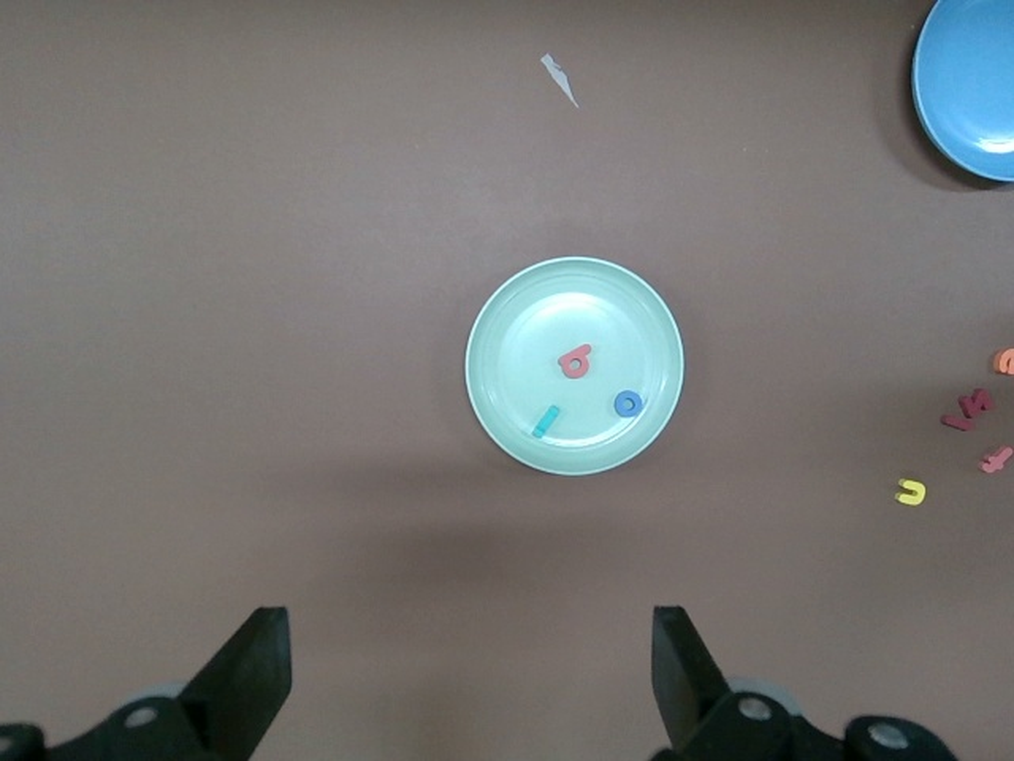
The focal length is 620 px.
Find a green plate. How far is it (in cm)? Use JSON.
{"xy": [579, 416], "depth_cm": 57.9}
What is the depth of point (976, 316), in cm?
58.6
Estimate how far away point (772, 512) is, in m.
0.602
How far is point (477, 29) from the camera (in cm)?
54.4
